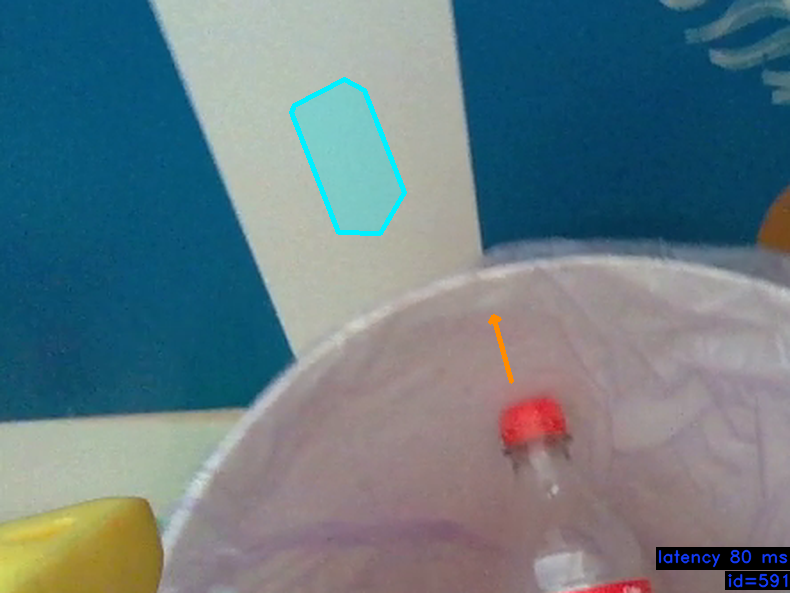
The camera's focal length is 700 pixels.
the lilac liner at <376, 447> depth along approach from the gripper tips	6.1 inches
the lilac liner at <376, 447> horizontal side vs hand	left
